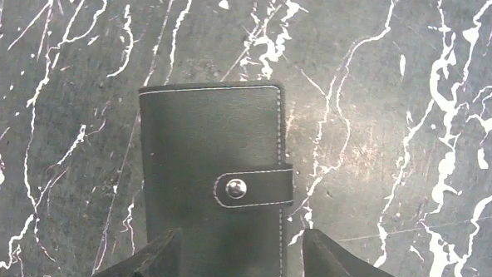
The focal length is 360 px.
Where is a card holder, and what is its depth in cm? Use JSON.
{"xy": [218, 171], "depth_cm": 19.3}
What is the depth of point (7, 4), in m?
0.20
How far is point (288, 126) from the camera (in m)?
0.20
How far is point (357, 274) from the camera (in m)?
0.09
